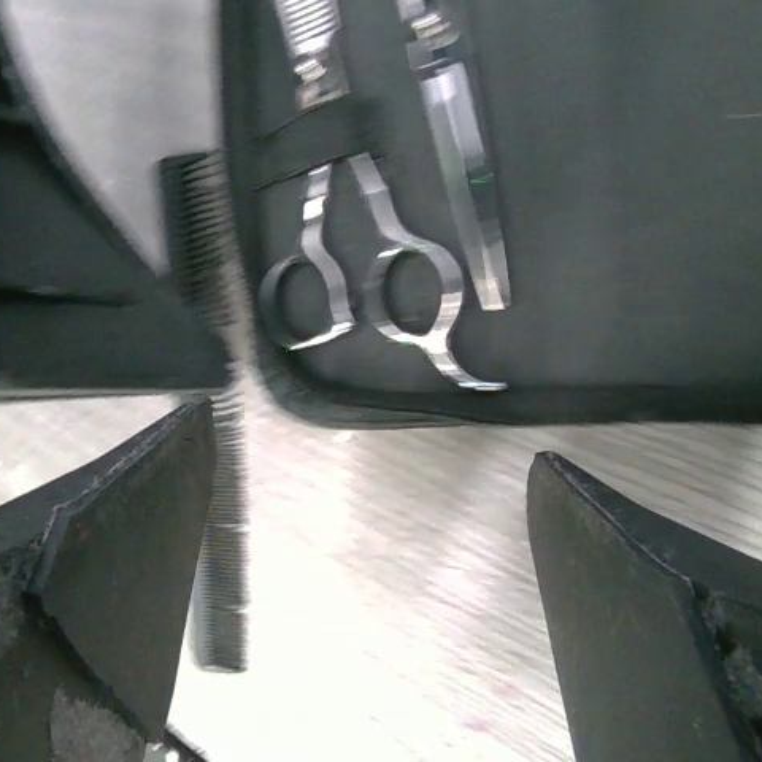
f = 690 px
(1) what depth is the scissors @ 313,40 at
Solution: About 187 mm
(2) Does the hand's line of travel pass the scissors @ 313,40 at a distance of 30 mm or less? (Y/N)
Solution: N
